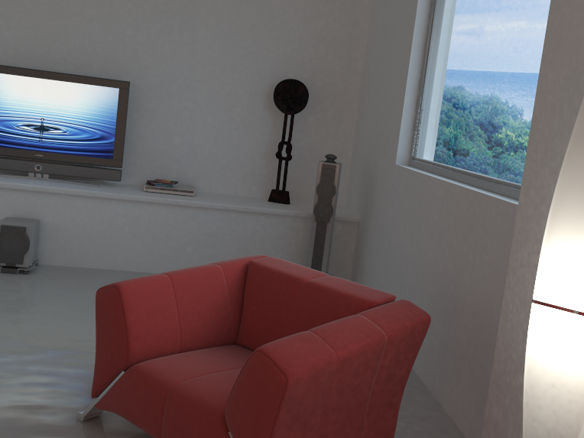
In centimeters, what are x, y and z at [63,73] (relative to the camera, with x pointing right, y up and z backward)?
(-193, 123, -579)

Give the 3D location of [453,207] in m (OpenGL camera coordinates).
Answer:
(0.92, 0.06, -3.80)

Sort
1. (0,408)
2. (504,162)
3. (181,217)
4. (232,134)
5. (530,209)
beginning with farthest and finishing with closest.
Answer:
(232,134) > (181,217) > (504,162) > (0,408) > (530,209)

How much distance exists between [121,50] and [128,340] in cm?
384

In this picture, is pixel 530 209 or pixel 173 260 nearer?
pixel 530 209

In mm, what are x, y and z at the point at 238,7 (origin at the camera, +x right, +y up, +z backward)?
(-480, 1917, -6102)

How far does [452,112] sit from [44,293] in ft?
10.2

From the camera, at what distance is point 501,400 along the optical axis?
2617 mm

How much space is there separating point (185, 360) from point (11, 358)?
1338 millimetres

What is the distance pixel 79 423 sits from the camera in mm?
3110

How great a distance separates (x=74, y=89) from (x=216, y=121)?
125cm

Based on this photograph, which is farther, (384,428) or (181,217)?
(181,217)

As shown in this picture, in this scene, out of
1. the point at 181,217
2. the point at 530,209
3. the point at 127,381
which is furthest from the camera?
the point at 181,217

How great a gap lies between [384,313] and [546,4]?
1.70m

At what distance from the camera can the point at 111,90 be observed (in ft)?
19.2

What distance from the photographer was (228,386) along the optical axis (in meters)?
2.70

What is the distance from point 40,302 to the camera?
4.72 meters

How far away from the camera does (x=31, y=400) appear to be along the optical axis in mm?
3289

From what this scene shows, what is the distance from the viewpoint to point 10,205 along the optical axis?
219 inches

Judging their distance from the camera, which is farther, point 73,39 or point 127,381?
point 73,39

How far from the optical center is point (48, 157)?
19.3ft

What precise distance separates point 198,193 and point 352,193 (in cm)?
142

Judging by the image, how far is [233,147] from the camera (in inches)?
249
